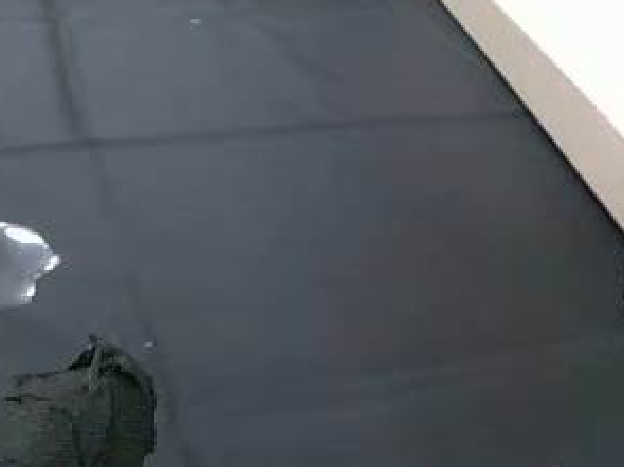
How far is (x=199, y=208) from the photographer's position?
373 mm

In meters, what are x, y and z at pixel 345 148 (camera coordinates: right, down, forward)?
(0.017, -0.041, 0.427)

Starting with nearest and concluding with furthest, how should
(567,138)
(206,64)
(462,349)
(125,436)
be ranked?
1. (125,436)
2. (462,349)
3. (567,138)
4. (206,64)

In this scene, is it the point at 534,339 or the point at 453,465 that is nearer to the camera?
the point at 453,465

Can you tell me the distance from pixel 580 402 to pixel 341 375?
0.254ft

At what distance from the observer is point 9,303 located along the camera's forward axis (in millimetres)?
310

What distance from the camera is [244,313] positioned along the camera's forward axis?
306 millimetres

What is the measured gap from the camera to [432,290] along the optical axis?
1.051 ft

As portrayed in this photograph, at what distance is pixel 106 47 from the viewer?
541 millimetres

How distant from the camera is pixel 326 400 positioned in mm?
265

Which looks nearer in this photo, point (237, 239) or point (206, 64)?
point (237, 239)

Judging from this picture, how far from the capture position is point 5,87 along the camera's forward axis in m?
0.483

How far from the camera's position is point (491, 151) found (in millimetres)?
430

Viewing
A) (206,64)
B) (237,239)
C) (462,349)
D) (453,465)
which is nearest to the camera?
(453,465)

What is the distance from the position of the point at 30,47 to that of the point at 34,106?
93 millimetres

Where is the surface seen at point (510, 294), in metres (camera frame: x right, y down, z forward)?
(0.075, 0.024, 0.318)

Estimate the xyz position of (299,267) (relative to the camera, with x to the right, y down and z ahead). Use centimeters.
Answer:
(-0.5, 1.4, 33.3)

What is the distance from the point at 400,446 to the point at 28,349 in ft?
0.422

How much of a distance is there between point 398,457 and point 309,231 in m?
0.134

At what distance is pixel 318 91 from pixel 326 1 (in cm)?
18.0

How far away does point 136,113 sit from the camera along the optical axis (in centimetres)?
45.7

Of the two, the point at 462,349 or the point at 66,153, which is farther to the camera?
the point at 66,153

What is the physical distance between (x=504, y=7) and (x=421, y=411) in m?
0.343
